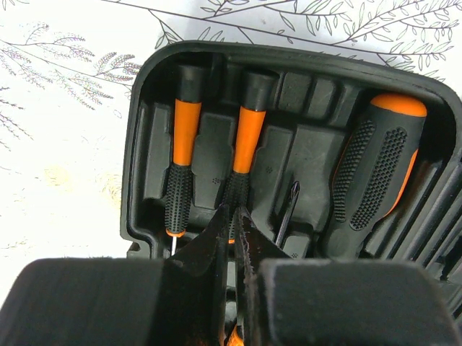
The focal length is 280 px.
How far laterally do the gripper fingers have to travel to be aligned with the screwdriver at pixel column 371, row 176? I need to move sideways to line up with the screwdriver at pixel column 371, row 176, and the move is 0.062 m right.
